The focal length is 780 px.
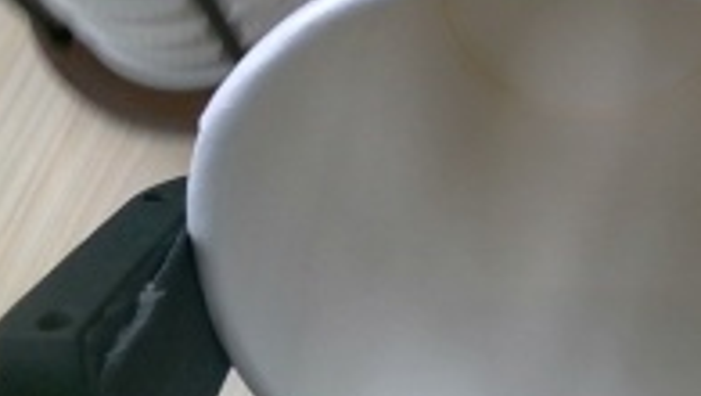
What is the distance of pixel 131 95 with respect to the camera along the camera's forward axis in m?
0.251

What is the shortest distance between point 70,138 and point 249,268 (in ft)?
0.616

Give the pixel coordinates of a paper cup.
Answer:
(576, 253)

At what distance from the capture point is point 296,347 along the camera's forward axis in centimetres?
9.6

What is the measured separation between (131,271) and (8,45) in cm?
22.2

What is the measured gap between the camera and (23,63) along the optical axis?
26.8 centimetres

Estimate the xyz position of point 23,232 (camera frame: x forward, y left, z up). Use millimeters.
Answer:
(252, 98, -10)

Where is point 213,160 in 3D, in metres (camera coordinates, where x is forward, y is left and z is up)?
(0.079, 0.013, 0.004)

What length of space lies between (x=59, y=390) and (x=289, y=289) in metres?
0.032

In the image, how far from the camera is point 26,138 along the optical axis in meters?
0.261

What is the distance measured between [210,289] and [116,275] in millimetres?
13

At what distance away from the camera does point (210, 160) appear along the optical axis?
79mm

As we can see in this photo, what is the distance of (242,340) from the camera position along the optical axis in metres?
0.090

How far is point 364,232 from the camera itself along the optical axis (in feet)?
0.351

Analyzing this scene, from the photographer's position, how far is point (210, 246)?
84mm
